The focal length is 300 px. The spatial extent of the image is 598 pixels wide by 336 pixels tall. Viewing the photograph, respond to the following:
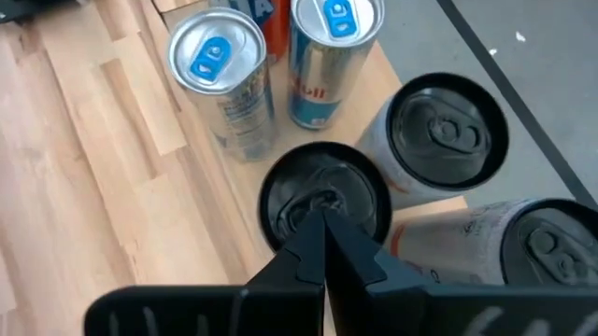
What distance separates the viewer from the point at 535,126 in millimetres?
1388

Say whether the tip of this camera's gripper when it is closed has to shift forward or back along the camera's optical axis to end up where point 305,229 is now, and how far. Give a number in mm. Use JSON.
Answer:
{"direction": "back", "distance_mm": 21}

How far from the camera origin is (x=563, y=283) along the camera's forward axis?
4.80 inches

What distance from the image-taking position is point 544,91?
143.2 cm

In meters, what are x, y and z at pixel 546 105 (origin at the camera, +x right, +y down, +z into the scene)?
(1.174, -0.304, 1.415)

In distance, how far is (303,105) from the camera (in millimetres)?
247

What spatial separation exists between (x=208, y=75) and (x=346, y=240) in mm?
118

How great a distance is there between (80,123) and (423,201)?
1.575 feet

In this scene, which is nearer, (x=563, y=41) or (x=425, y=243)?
(x=425, y=243)

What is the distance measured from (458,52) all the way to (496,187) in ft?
2.19

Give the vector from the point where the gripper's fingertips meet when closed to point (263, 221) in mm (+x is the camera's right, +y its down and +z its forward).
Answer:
(-23, 2, 12)

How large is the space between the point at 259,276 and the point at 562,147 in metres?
1.79

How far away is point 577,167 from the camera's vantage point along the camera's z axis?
4.429 ft

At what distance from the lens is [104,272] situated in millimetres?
394

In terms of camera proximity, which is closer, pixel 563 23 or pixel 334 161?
pixel 334 161

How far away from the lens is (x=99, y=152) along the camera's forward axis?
1.406 ft

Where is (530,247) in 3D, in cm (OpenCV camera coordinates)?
(9.8, 3.2, 12.6)

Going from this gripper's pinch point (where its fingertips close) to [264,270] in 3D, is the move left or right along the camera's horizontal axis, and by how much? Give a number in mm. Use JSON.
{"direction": "left", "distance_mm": 17}

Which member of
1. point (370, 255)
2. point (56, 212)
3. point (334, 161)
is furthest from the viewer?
point (56, 212)

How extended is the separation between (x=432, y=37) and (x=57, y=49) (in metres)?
1.52

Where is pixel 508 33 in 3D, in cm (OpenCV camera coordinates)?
(105.7, -68.4, 149.8)

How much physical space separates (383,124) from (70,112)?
0.48 metres

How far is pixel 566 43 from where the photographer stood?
1.50 meters

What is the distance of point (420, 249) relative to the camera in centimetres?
18.8

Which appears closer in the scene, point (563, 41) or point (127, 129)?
point (127, 129)

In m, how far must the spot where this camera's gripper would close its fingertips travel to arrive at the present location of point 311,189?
0.02

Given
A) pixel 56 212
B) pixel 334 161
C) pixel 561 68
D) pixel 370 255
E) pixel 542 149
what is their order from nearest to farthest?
pixel 370 255 → pixel 334 161 → pixel 56 212 → pixel 542 149 → pixel 561 68
